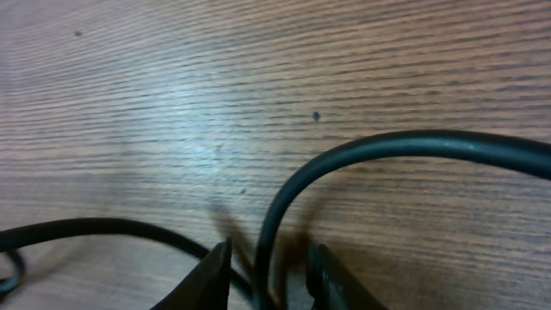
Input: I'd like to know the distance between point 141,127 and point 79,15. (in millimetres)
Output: 77 mm
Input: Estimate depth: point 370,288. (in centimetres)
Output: 9.5 cm
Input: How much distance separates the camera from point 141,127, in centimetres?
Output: 13.1 cm
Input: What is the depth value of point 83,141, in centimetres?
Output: 14.5 cm
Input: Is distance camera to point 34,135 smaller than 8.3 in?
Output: yes
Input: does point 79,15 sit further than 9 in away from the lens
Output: no
